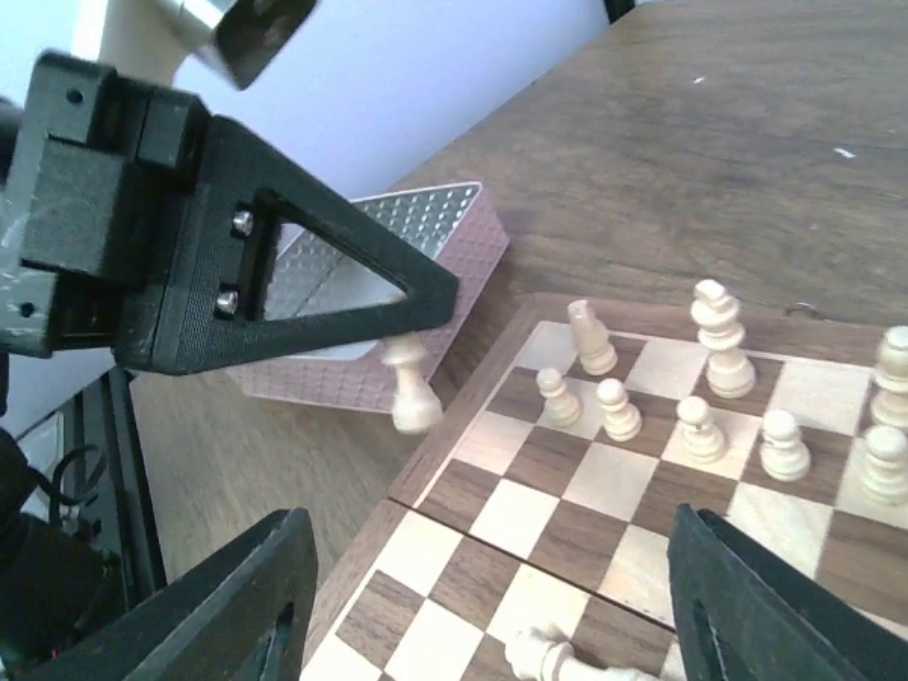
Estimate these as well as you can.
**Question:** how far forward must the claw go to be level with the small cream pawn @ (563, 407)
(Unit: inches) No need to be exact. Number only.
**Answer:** 6

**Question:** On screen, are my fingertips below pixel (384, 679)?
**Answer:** No

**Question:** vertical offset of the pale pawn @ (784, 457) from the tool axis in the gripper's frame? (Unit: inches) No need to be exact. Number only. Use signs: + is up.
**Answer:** -2

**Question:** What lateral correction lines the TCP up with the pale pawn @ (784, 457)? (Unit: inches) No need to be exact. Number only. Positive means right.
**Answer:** 4

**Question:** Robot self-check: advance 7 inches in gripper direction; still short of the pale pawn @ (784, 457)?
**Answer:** No

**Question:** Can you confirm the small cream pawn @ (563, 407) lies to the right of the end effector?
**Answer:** Yes

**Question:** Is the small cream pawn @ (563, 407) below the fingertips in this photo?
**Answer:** No

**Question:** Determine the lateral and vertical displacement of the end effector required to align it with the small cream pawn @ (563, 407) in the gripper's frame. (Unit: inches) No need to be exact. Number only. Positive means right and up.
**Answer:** (1, -3)

